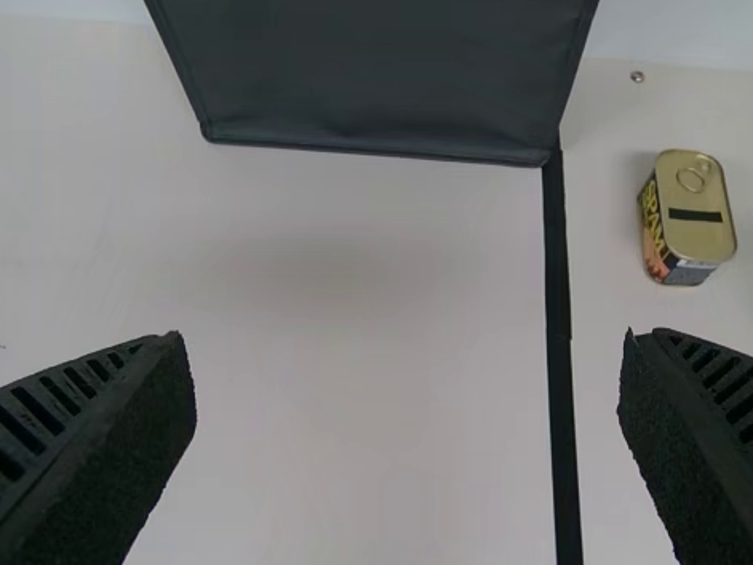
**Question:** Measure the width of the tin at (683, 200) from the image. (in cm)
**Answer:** 6.4 cm, roughly.

